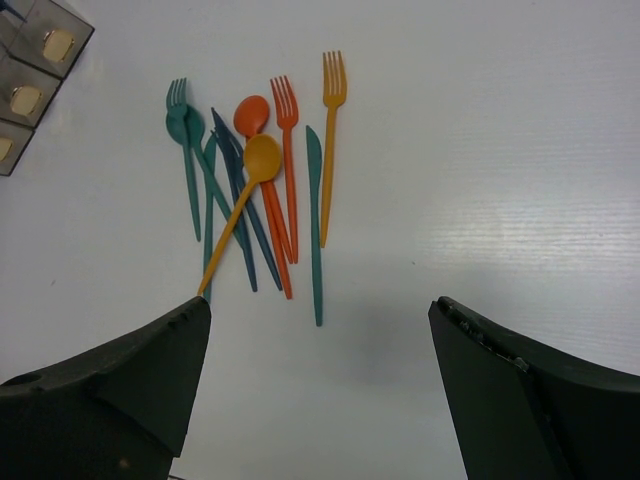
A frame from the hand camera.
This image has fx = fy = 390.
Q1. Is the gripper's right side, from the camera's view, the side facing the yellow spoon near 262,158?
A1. no

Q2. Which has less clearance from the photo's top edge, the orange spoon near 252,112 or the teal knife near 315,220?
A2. the orange spoon

